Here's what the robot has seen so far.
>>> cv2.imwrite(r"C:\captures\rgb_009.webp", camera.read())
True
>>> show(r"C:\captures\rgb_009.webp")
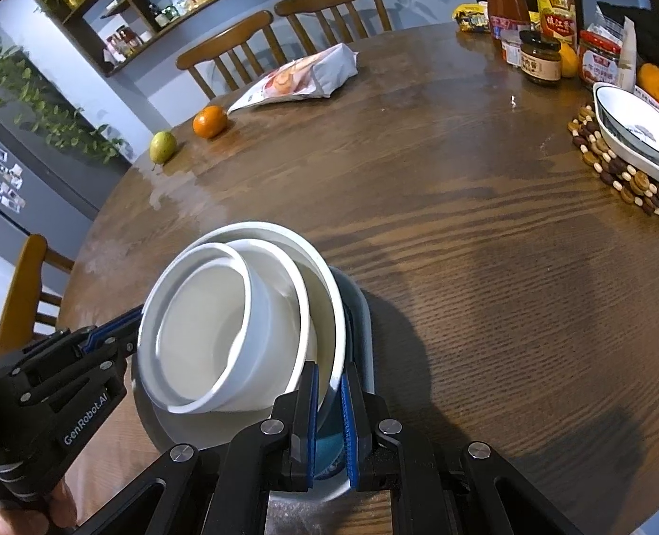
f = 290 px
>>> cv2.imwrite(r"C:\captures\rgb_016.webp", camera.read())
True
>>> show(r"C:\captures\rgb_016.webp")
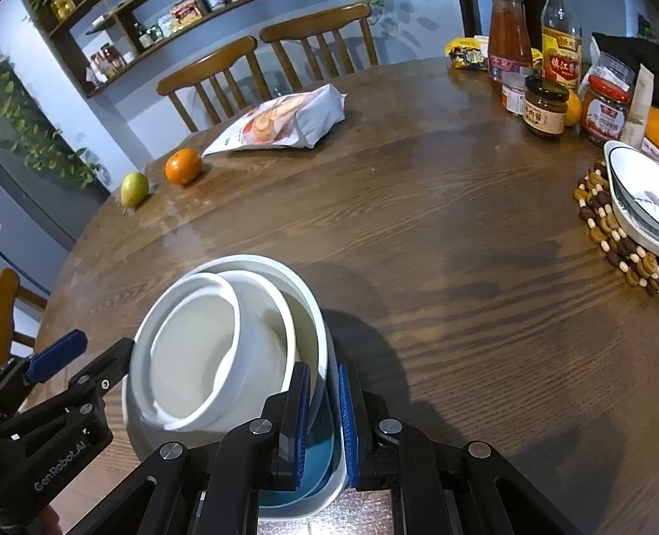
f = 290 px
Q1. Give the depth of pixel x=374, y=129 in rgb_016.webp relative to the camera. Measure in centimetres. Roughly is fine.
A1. 35cm

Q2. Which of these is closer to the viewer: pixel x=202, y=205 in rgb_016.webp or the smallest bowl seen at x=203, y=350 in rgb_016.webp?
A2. The smallest bowl seen at x=203, y=350 in rgb_016.webp

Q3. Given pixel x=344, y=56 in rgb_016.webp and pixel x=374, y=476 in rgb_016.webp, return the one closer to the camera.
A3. Pixel x=374, y=476 in rgb_016.webp

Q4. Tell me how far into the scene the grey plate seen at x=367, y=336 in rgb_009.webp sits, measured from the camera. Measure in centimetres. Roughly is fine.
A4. 15cm

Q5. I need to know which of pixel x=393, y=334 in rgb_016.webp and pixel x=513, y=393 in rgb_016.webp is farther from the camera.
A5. Pixel x=393, y=334 in rgb_016.webp

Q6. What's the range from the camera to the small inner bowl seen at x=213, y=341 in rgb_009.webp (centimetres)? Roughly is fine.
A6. 16cm

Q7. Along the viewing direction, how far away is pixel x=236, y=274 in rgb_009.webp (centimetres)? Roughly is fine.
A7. 15cm

